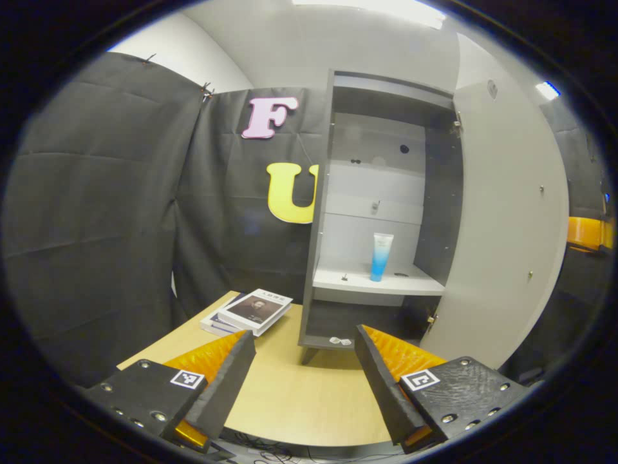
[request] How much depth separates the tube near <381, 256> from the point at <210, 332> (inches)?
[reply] 5 inches, approximately.
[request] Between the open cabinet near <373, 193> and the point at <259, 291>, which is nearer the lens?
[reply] Should be the open cabinet near <373, 193>.
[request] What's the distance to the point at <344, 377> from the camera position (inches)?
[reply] About 19 inches.
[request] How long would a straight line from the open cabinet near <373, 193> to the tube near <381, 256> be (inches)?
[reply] roughly 13 inches
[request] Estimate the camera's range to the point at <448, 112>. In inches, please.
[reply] Approximately 17 inches.
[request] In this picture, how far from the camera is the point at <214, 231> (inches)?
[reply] I'd say 39 inches.
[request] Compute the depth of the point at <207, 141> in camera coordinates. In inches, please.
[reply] The point at <207, 141> sits about 38 inches away.
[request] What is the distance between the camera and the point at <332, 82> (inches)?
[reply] Depth: 16 inches.
